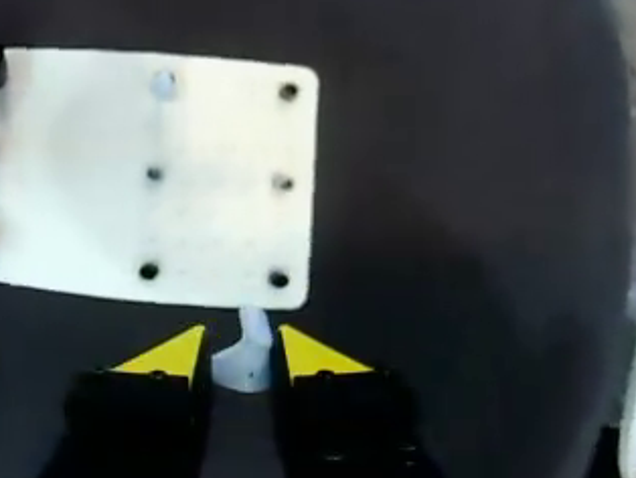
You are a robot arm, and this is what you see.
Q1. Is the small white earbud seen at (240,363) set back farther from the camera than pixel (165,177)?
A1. no

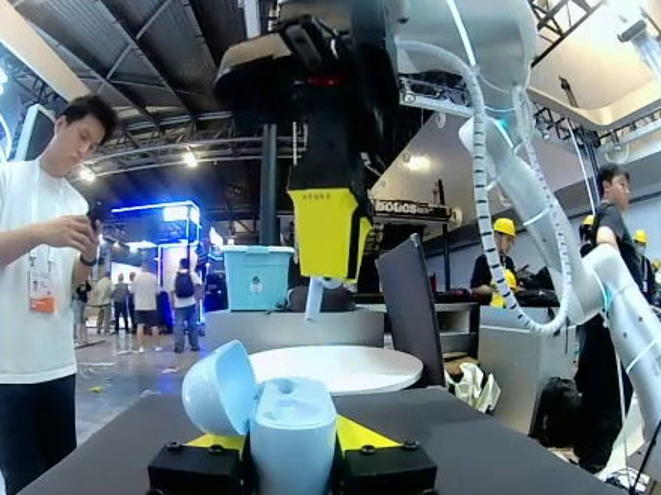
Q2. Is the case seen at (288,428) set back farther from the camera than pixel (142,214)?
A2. no

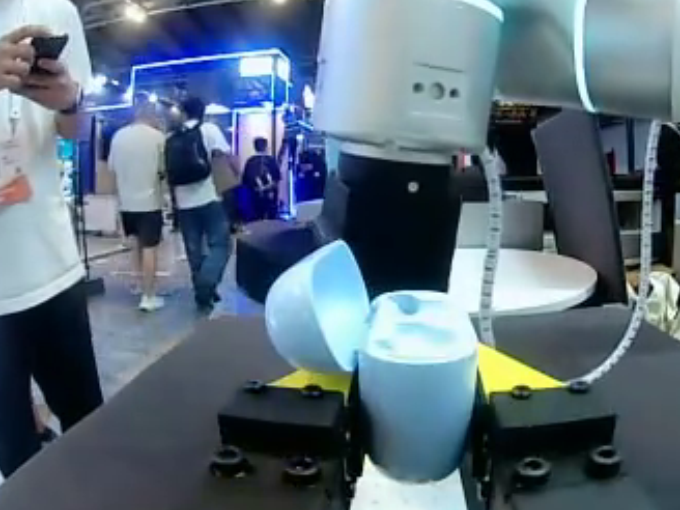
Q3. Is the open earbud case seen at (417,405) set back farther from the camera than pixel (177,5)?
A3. no

